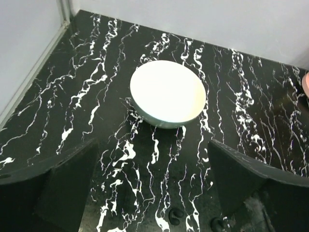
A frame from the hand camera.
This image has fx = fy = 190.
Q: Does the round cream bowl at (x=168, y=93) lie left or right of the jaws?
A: right
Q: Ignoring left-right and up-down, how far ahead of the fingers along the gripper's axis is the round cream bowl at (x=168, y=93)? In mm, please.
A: 233 millimetres
